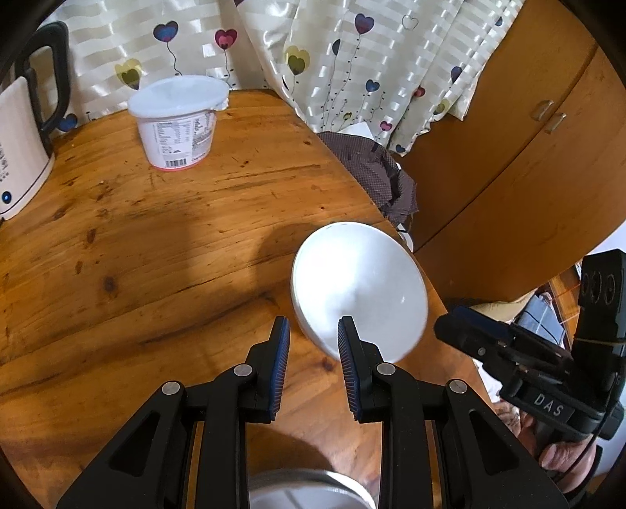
Of the point at (408, 338) and the white bowl at (358, 292), the one sitting further away is the white bowl at (358, 292).
The estimated depth of the wooden table at (157, 235) from the camera is 19.6 cm.
The distance between the lens and the point at (428, 228) is 89.3 cm.
The point at (237, 244) is farther from the camera than the point at (442, 319) by 8.2 cm.
The range from the camera to the white lidded plastic tub at (178, 121) is 17.9 cm.
Along the camera's viewing axis, the point at (330, 469) is 14.5 cm out.
